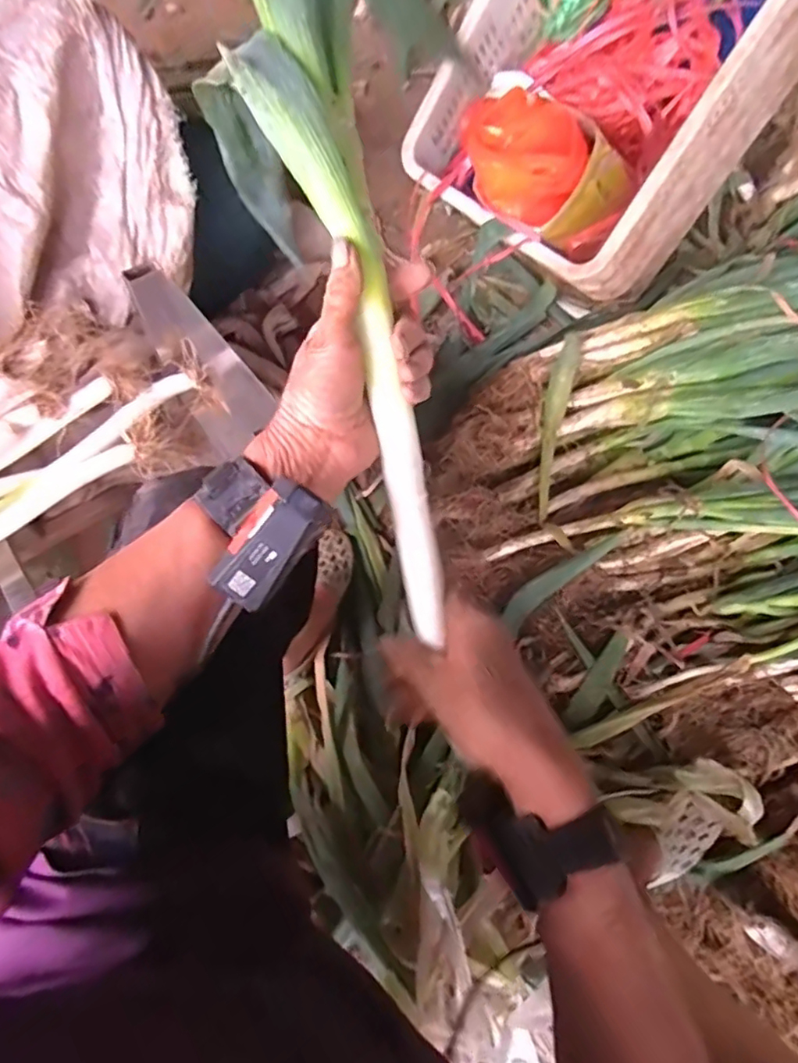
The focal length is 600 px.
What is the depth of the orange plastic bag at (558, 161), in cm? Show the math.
Edge pixels: (464, 111), (619, 218)
Real size ≈ 24.6 cm
Size in pixels = √((619 − 464)² + (218 − 111)²) = 188 px
Depth = focal length × real size ÷ size in pixels = 600 × 24.6 ÷ 188 = 78.5 cm
